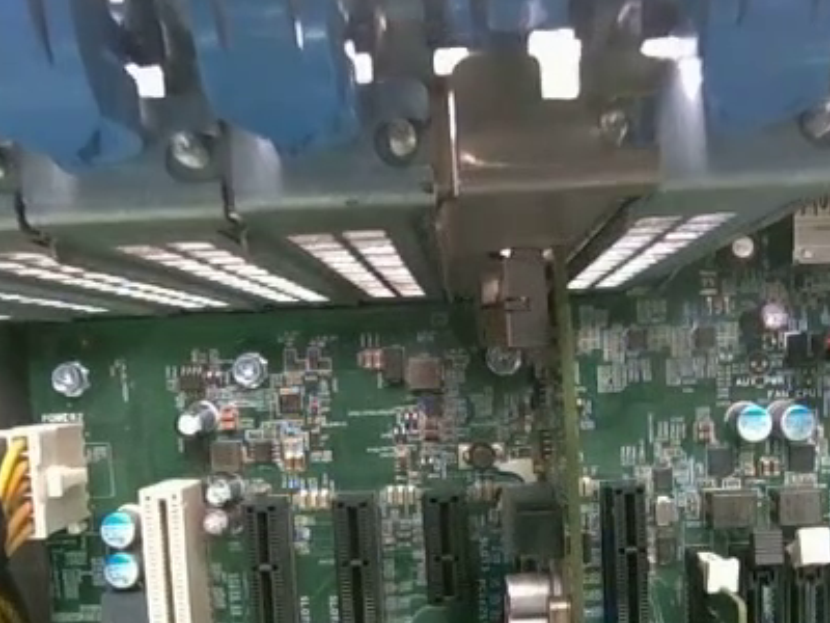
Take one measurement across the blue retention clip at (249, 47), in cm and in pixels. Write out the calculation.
Real span ≈ 1.2 cm
Edge pixels: (197, 58), (339, 29)
Apparent span = √((339 − 197)² + (58 − 29)²) = 145 px
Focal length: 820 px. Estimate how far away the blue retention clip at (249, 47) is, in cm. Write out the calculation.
Distance = focal length × real span ÷ apparent span = 820 × 1.2 ÷ 145 = 6.8 cm
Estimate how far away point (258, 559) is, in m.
0.186
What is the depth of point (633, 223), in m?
0.096
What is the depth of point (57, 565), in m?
0.190
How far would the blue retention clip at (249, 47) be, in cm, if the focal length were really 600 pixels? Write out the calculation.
Distance = focal length × real span ÷ apparent span = 600 × 1.2 ÷ 145 = 5.0 cm
